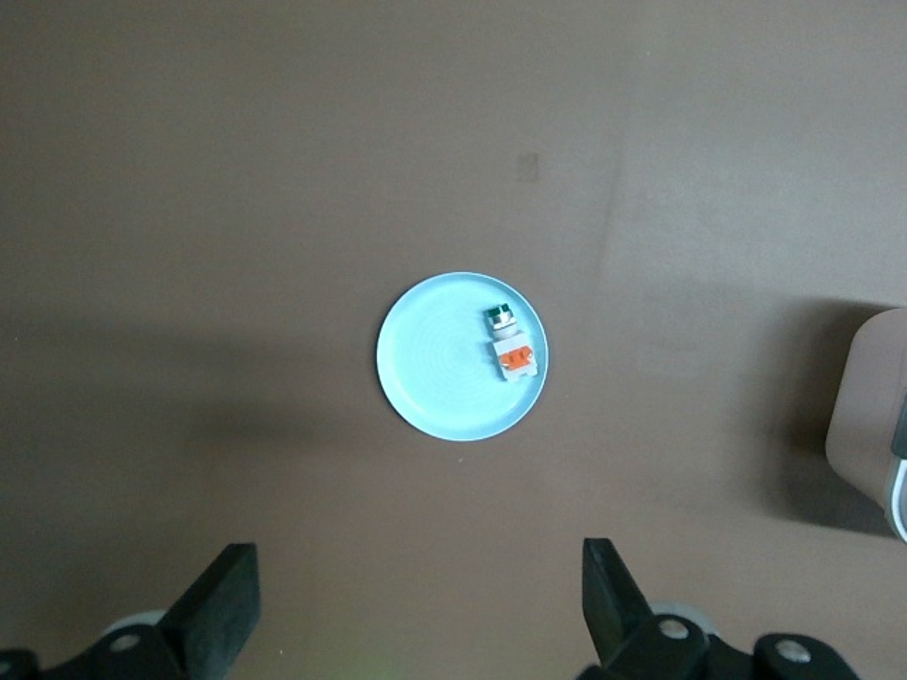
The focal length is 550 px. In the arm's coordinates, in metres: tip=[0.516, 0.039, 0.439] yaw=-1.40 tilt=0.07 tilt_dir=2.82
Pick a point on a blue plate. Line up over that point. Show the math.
Blue plate: at (442, 381)
Going straight down, the gripper lands at: (462, 343)
Gap right in the image ≈ -0.022 m
Gap up in the image ≈ -0.042 m
Image right, in the arm's axes = (cos(yaw), sin(yaw)) = (cos(-1.40), sin(-1.40)) = (0.170, -0.985)
Image up, in the arm's axes = (-sin(yaw), cos(yaw)) = (0.985, 0.170)
Move = gap right × image right + gap up × image up = -0.022 × (0.170, -0.985) + (-0.042) × (0.985, 0.170) = (-0.045, 0.015) m
Target = tip + move = (0.516, 0.039) + (-0.045, 0.015) = (0.471, 0.054) m
Length of the move = √((-0.045)² + 0.015²) = 0.047 m
Lined up already (within 0.02 m)? 0.047 ≥ 0.02, so no
